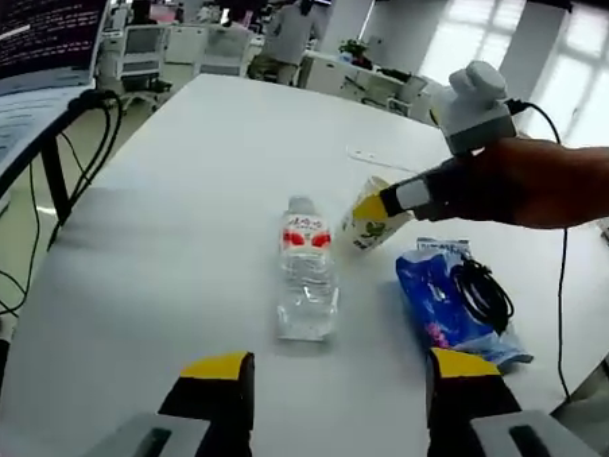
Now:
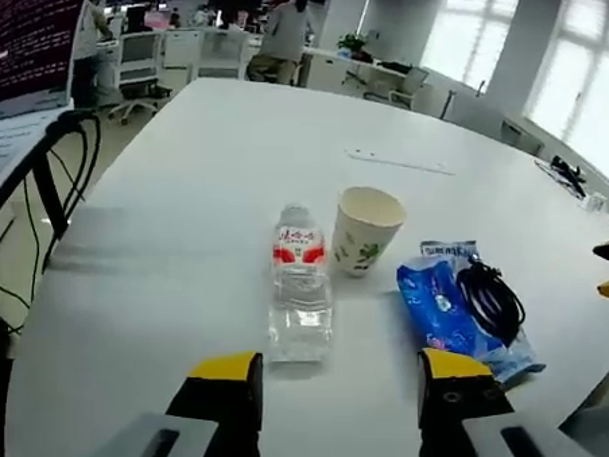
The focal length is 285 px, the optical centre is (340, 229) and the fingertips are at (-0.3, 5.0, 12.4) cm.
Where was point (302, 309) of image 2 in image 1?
[310, 289]
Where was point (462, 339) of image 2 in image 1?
[456, 326]
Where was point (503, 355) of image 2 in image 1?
[493, 344]
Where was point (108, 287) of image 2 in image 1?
[114, 265]
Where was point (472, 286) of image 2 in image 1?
[464, 280]
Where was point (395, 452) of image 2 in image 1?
[395, 431]
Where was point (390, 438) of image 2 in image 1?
[388, 417]
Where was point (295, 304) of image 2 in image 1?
[305, 282]
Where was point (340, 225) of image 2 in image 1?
[346, 214]
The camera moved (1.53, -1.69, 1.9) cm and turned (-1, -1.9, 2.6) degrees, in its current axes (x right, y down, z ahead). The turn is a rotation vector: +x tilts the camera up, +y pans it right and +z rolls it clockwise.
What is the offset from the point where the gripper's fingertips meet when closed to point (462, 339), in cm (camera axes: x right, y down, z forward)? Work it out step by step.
Match in image 1: (456, 326)
Lens distortion: too large to triangulate
Depth ≈ 24.8 cm
Right of the camera ≈ 12.1 cm
Down from the camera ≈ 10.8 cm
Offset = (right, down, depth) - fingertips = (12.1, 10.8, 24.8) - (-0.3, 5.0, 12.4) = (12.4, 5.8, 12.4) cm
Would the fingertips close on that exact spot? no
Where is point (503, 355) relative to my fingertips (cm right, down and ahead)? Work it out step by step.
Match in image 1: (493, 344)
Lens distortion: too large to triangulate
Depth ≈ 21.9 cm
Right of the camera ≈ 15.5 cm
Down from the camera ≈ 12.0 cm
Offset = (right, down, depth) - fingertips = (15.5, 12.0, 21.9) - (-0.3, 5.0, 12.4) = (15.8, 7.0, 9.5) cm
Would the fingertips close on that exact spot? no
